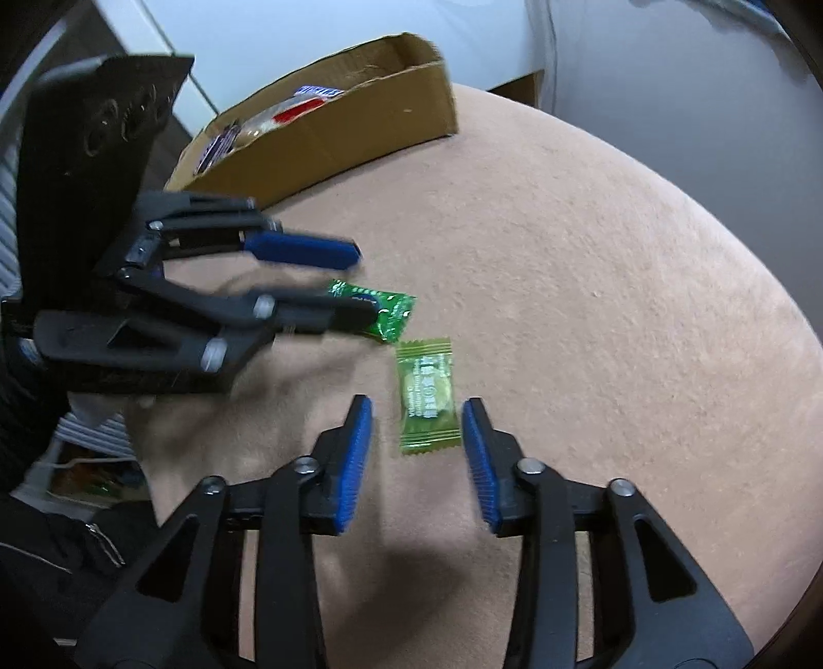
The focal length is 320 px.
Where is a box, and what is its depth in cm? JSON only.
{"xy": [340, 134], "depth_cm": 18.8}
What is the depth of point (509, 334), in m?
0.135
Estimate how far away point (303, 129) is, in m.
0.175
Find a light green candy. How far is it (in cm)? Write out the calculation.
Location: (427, 397)
Endpoints: (421, 340), (430, 451)
Size in pixels = √((430 - 421)² + (451 - 340)²) = 111 px
Actual size ≈ 4.9 cm
Distance from the camera = focal length × actual size / size in pixels = 320 × 4.9 / 111 = 14.1 cm
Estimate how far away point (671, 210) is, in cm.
13.6
